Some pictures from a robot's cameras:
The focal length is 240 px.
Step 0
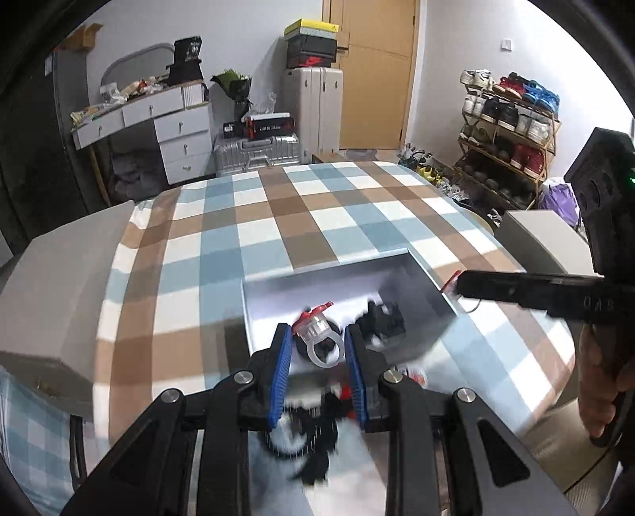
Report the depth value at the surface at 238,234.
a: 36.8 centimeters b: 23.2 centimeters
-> a
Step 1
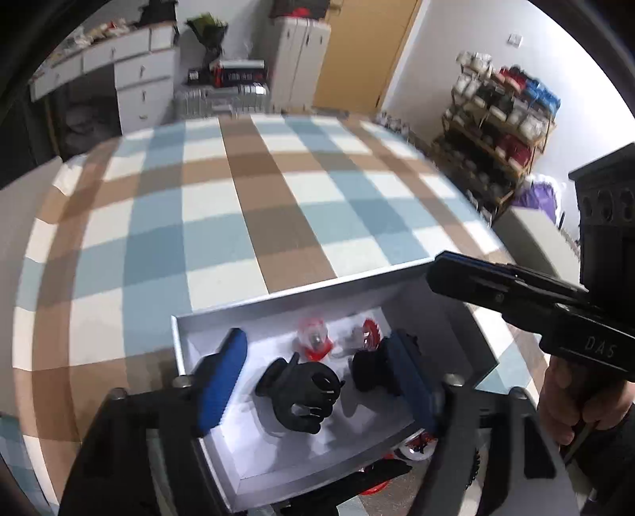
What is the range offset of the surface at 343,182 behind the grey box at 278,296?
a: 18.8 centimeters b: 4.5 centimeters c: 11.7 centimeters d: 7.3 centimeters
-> a
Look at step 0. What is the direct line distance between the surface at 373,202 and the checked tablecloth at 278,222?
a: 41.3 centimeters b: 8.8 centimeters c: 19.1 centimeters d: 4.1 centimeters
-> c
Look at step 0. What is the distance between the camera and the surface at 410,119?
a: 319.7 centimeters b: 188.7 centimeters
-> b
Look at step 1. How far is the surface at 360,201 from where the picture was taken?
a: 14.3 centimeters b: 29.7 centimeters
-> b
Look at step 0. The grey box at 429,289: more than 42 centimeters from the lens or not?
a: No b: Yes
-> a
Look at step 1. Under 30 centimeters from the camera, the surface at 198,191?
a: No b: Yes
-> b
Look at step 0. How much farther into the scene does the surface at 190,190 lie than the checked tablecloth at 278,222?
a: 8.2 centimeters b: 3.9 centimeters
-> a
